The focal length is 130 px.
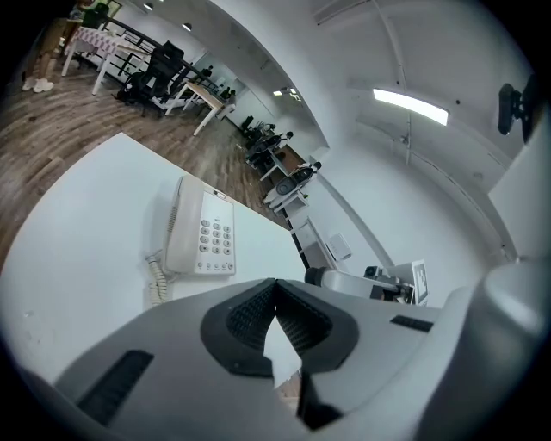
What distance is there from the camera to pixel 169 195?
0.28m

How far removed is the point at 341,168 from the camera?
2.72m

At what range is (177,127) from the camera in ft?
5.59

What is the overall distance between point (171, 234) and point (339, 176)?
3.15 meters

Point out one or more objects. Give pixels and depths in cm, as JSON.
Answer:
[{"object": "telephone", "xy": [201, 237], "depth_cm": 23.9}]

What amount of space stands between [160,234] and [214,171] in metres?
2.03

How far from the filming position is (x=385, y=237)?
174.7 centimetres

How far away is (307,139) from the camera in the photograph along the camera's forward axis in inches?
150.86

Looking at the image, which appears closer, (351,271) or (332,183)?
(351,271)

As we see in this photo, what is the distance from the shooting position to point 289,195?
9.330 ft

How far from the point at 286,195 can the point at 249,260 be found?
244.5cm

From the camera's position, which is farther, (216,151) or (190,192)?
(216,151)

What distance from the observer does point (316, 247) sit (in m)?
2.55

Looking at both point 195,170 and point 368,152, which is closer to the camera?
point 195,170

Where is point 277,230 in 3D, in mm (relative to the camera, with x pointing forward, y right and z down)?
(676, 15, 66)

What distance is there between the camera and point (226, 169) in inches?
91.65

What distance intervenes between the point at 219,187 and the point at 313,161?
251.5 centimetres

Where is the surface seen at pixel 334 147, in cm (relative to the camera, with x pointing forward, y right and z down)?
(294.8, 153.4, -180.6)
